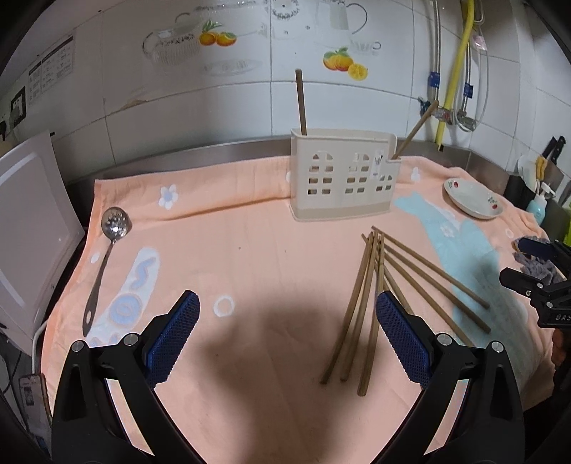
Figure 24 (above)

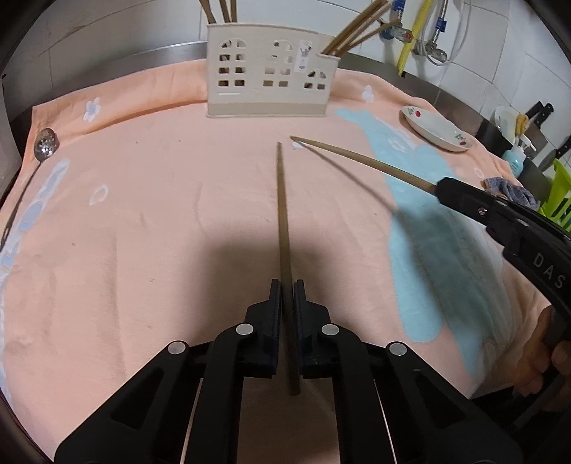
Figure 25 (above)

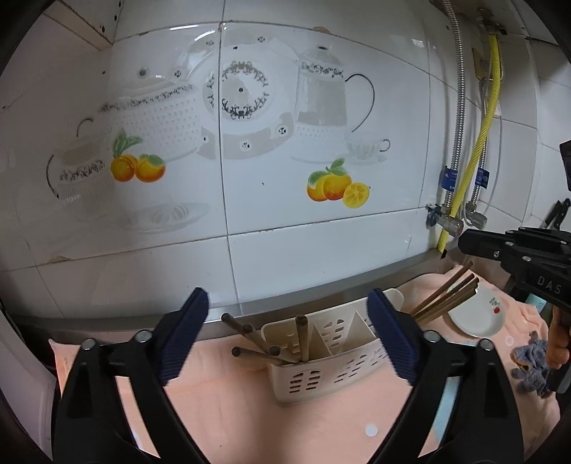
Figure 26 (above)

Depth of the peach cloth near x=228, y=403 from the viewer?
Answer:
9.6 in
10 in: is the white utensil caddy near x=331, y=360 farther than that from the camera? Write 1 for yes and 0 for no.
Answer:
0
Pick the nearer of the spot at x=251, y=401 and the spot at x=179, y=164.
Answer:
the spot at x=179, y=164
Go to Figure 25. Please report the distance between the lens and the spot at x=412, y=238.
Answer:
6.9 in
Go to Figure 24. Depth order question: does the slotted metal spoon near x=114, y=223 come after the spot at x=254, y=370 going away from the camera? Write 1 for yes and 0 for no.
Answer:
1
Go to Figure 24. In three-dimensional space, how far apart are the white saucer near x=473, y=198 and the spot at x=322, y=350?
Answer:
22.4 in
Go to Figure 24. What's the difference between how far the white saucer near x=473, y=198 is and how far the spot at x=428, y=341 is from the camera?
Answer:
14.6 in
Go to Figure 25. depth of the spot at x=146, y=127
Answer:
9.7 in
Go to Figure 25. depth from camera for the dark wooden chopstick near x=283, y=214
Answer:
6.8 in
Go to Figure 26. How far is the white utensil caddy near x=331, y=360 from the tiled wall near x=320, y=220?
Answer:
6.8 in
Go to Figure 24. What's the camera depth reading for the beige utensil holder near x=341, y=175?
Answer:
12.7 in
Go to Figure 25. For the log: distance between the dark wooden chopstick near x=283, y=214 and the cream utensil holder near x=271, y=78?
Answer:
8.3 in
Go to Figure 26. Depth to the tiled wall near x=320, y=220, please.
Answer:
11.4 in
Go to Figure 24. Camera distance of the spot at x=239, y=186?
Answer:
14.9 in
